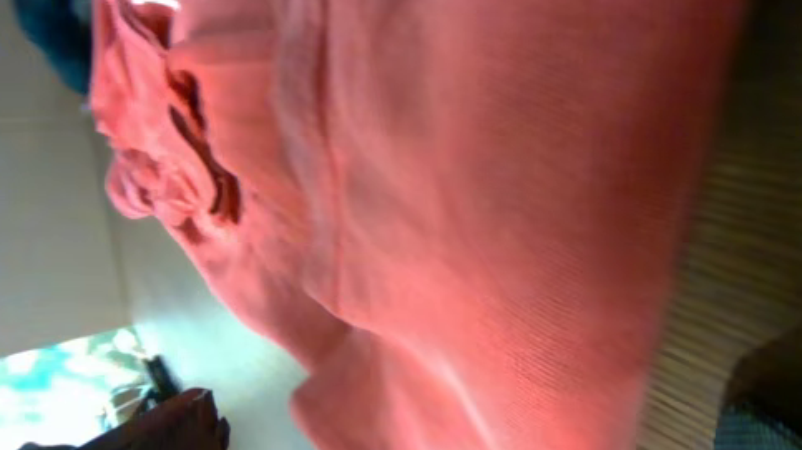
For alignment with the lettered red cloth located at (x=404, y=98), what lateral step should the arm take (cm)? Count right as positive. -1.4
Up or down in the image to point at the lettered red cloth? up
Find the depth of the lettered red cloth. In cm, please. 11.1
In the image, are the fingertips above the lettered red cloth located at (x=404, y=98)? no
